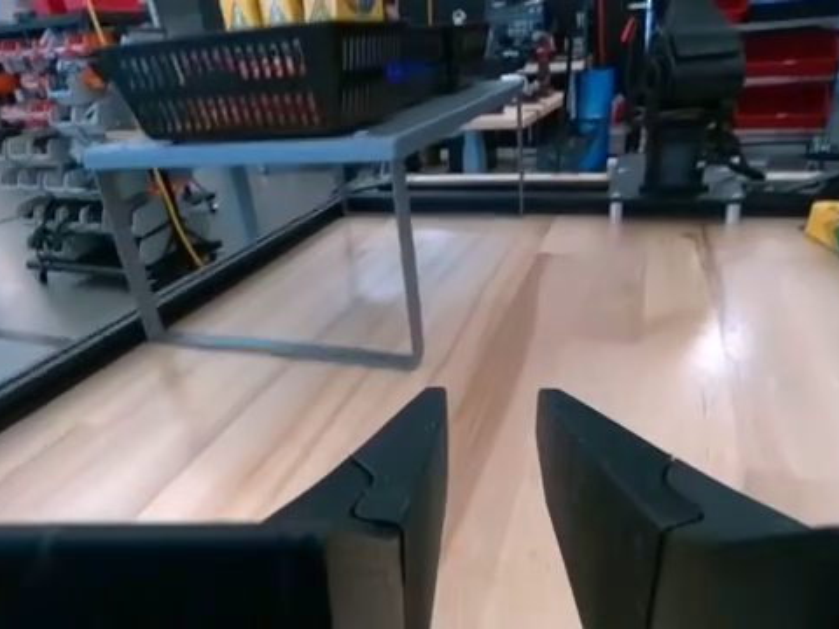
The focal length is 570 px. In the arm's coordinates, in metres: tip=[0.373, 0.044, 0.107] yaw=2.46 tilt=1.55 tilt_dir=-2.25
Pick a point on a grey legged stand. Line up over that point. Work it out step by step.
Grey legged stand: at (292, 156)
Where the gripper would land: below the picture
Error right in the picture: about -0.088 m
Error up in the picture: about 0.220 m
Picture right, in the arm's axes = (cos(yaw), sin(yaw)) = (cos(2.46), sin(2.46)) = (-0.777, 0.630)
Picture up, in the arm's axes = (-sin(yaw), cos(yaw)) = (-0.630, -0.777)
Move = error right * picture right + error up * picture up = -0.088 * (-0.777, 0.630) + 0.220 * (-0.630, -0.777) = (-0.070, -0.226) m
Target = tip + move = (0.373, 0.044) + (-0.070, -0.226) = (0.303, -0.182) m
Distance to move = sqrt((-0.070)^2 + (-0.226)^2) = 0.237 m
Lined up before moving (within 0.02 m)? 0.237 >= 0.02, so no
